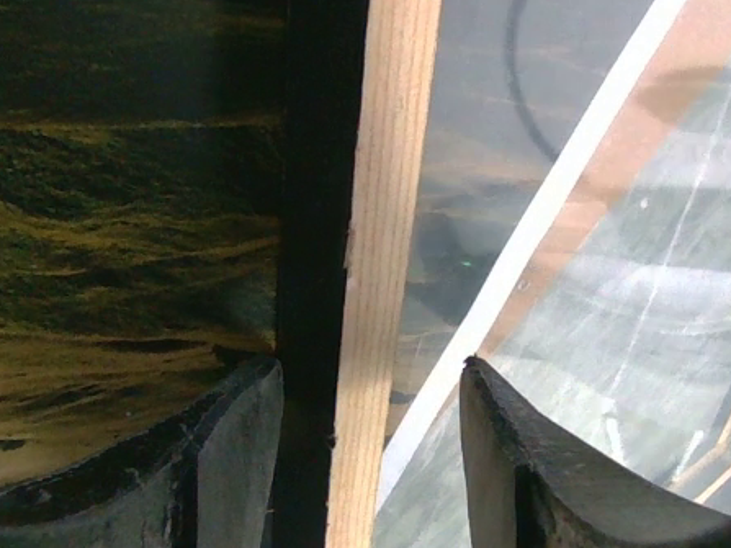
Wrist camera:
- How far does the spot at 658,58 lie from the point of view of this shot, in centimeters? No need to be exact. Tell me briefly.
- 19 centimeters.
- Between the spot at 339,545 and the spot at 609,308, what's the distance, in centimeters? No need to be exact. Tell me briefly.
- That's roughly 14 centimeters.
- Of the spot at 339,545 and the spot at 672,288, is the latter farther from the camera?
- Yes
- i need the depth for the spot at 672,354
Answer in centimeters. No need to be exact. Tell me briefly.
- Around 32 centimeters.
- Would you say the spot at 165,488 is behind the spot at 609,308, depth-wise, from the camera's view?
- No
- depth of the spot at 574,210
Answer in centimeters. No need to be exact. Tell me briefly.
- It's about 20 centimeters away.
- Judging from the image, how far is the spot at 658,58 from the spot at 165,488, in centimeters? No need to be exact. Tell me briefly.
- It comes to 17 centimeters.
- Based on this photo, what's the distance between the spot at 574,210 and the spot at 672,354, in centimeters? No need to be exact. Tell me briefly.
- I get 15 centimeters.
